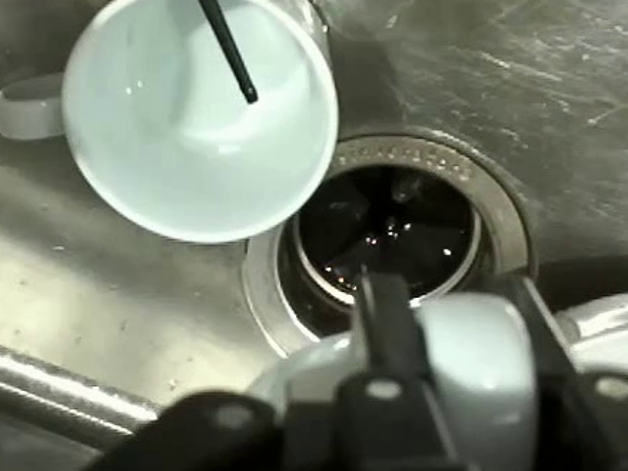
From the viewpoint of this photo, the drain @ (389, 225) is 0.45 m away.
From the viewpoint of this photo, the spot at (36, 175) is 0.42 m away.
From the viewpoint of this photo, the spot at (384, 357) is 0.14 m away.
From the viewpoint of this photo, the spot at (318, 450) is 0.12 m away.
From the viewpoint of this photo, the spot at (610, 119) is 0.39 m away.
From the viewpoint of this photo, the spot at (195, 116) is 0.34 m away.
